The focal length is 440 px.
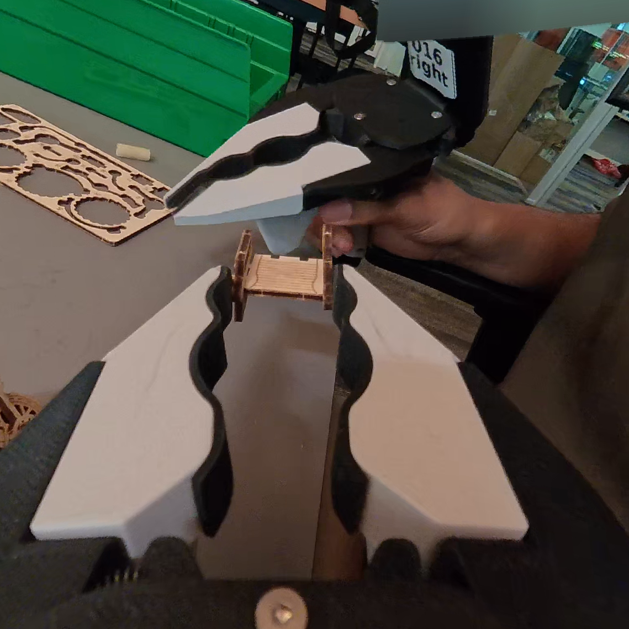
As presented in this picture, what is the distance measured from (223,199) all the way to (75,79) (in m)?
0.268

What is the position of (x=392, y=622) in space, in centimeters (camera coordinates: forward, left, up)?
(5.1, -0.8, -3.5)

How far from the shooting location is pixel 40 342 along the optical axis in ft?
0.641

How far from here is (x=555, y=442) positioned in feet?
0.751

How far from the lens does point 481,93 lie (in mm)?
250

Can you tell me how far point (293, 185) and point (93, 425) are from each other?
0.543 feet

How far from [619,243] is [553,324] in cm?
5.6

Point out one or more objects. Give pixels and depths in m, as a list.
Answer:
- small wooden tray-like assembly (284, 277): 0.156 m
- green bin (80, 13): 0.335 m

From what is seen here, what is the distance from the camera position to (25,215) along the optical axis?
0.829 feet

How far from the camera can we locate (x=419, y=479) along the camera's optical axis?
7.1cm

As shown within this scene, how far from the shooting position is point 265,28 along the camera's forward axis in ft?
1.645

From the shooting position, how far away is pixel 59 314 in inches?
8.31

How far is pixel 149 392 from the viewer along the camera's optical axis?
0.275ft

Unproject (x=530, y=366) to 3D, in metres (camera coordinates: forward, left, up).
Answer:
(0.276, -0.128, -0.031)
